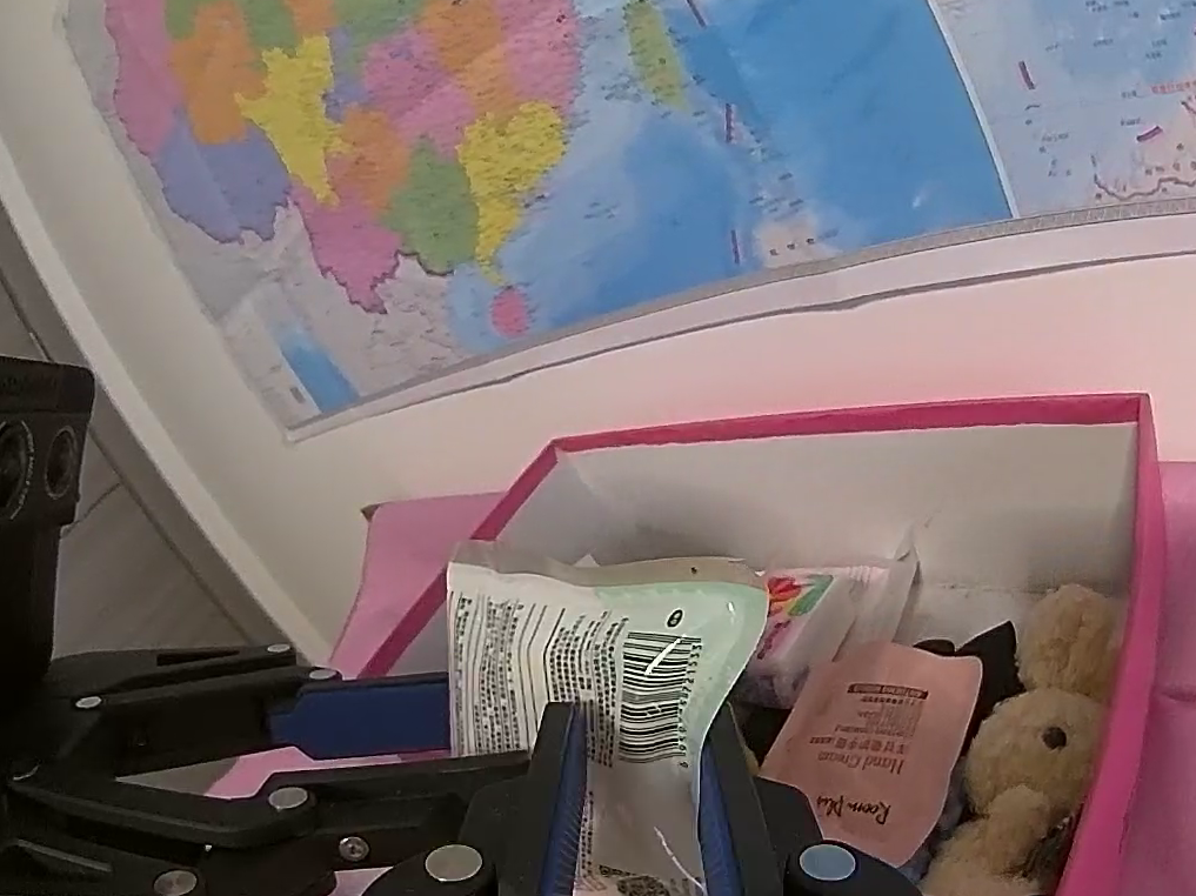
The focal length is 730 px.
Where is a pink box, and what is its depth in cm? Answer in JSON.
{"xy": [1017, 500], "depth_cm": 23.7}
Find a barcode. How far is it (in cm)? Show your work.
Location: (657, 664)
Edge pixels: (649, 761), (662, 633)
Span in the image = sqrt((662 - 649)**2 + (761 - 633)**2) = 129 px
Actual span ~ 2.2 cm
Distance from the camera = focal length * actual span / span in the image = 730 * 2.2 / 129 = 12.4 cm
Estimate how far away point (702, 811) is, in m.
0.100
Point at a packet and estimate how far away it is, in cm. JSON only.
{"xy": [873, 739], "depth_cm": 19.4}
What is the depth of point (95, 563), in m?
1.125
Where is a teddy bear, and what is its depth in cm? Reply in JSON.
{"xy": [1030, 760], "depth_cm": 15.4}
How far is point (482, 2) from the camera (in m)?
0.247
